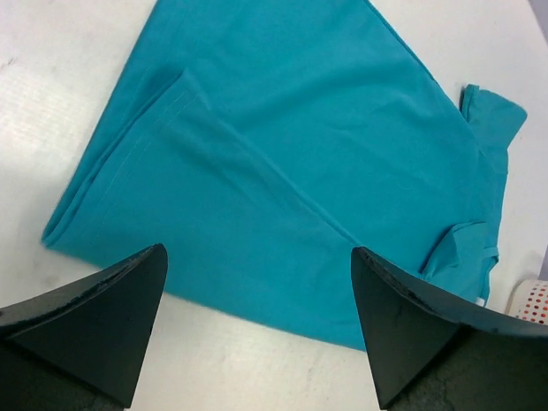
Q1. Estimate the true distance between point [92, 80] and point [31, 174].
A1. 6.4 cm

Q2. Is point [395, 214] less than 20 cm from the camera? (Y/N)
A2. N

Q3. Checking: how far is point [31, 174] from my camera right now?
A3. 19.1 cm

